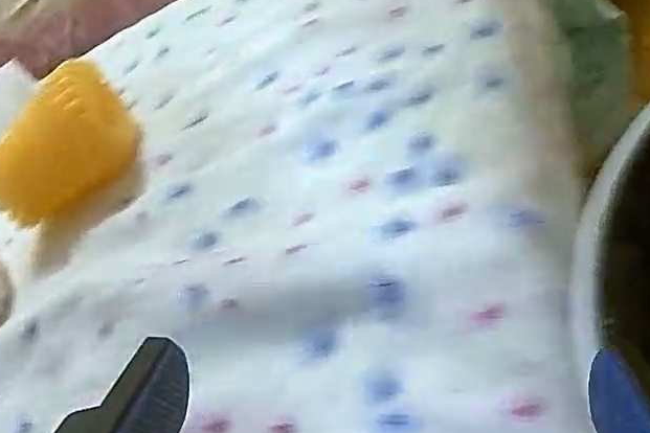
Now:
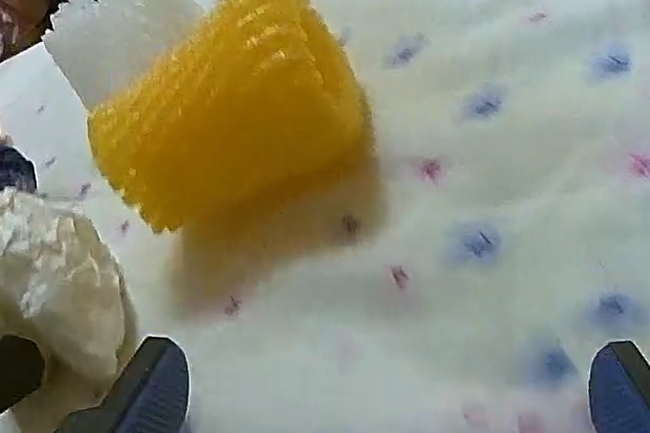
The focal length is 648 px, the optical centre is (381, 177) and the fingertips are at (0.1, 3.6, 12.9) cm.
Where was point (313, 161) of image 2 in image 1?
[105, 169]
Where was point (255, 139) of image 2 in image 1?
[66, 160]
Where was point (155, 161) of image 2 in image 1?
[12, 182]
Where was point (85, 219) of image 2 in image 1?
out of view
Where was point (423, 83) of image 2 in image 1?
[171, 114]
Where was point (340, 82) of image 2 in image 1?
[118, 121]
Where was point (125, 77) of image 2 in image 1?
out of view
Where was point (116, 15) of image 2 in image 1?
out of view
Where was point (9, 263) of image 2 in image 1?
out of view
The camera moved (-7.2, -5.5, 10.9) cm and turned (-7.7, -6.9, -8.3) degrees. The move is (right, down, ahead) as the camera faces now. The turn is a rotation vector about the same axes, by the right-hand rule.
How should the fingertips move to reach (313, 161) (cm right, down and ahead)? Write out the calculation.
Match in image 1: (105, 169)
Lens distortion: too large to triangulate
Estimated depth: about 18.7 cm
Right of the camera = (x - centre x) * depth / focal length = (313 - 381) * 18.7 / 648 = -2.0 cm
Down from the camera = (y - centre y) * depth / focal length = (161 - 177) * 18.7 / 648 = -0.5 cm
Offset = (right, down, depth) - fingertips = (-2.0, -0.5, 18.7) - (0.1, 3.6, 12.9) = (-2.1, -4.1, 5.8) cm
Would the fingertips close on that exact spot? no
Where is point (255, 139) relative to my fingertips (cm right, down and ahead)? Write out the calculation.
Match in image 1: (66, 160)
Lens distortion: too large to triangulate
Estimated depth: about 17.6 cm
Right of the camera = (x - centre x) * depth / focal length = (255 - 381) * 17.6 / 648 = -3.4 cm
Down from the camera = (y - centre y) * depth / focal length = (139 - 177) * 17.6 / 648 = -1.0 cm
Offset = (right, down, depth) - fingertips = (-3.4, -1.0, 17.6) - (0.1, 3.6, 12.9) = (-3.5, -4.6, 4.7) cm
Would the fingertips close on that exact spot? no
